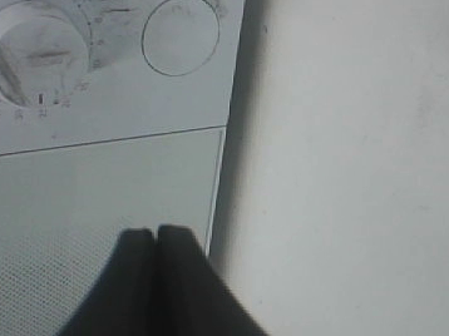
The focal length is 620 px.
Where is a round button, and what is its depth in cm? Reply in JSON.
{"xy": [181, 31], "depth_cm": 25.9}
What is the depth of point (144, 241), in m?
0.11
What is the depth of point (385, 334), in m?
0.23
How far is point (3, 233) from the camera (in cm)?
27.2
